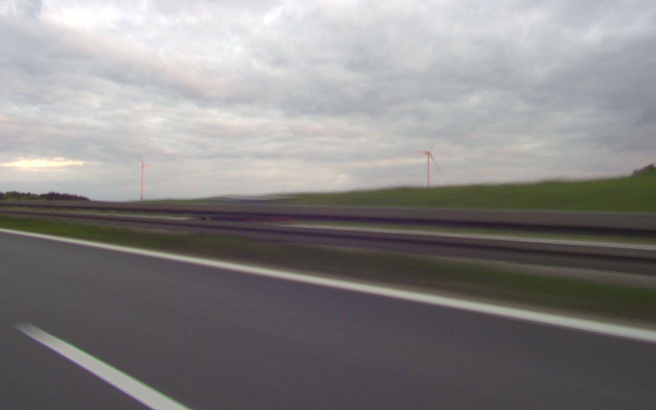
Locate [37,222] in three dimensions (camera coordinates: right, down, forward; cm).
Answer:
(-1280, 78, 1824)

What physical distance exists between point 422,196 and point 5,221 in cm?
2298

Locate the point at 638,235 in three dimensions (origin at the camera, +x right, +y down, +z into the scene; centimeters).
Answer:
(471, 43, 699)

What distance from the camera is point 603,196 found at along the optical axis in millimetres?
21460

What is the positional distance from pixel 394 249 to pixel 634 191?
1916 centimetres

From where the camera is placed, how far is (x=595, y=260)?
5651 mm

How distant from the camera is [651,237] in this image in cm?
684

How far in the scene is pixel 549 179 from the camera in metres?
26.6

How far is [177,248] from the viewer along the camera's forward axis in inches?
423

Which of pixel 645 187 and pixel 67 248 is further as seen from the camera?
pixel 645 187

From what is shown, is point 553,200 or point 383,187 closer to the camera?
point 553,200

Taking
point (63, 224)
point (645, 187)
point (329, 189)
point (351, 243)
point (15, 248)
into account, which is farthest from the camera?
point (329, 189)

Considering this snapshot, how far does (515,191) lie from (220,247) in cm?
1901

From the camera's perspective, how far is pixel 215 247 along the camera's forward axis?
1133cm

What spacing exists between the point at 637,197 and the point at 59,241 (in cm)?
2355

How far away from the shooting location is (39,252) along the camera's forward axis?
10.4 meters

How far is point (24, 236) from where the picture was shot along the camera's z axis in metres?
14.4

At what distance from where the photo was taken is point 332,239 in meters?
8.00

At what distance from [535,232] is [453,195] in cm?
1932

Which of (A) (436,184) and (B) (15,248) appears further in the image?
(A) (436,184)

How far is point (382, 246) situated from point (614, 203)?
1801 cm

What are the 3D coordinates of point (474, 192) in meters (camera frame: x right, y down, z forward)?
(8.41, -0.71, 25.76)

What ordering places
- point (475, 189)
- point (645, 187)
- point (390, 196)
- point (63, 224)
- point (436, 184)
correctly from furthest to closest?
point (436, 184) > point (390, 196) > point (475, 189) > point (645, 187) > point (63, 224)
